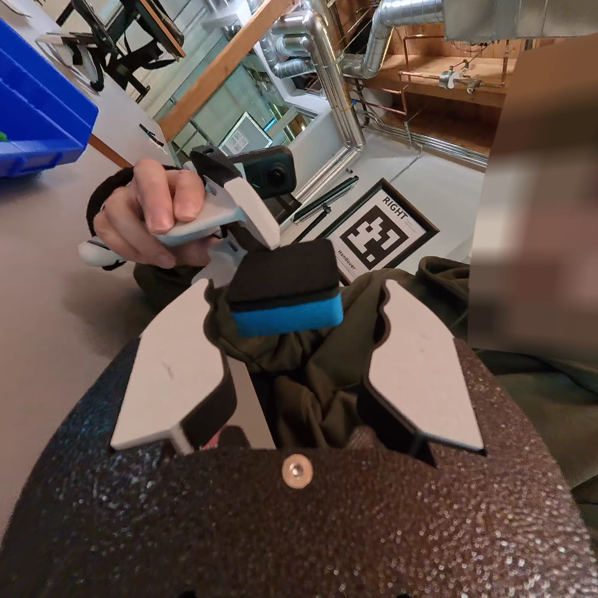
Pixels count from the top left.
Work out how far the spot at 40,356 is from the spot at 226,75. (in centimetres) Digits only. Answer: 415.4
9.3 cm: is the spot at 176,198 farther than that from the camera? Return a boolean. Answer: true
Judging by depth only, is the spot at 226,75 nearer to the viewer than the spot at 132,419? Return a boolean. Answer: false
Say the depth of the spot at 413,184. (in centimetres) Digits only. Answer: 320.6
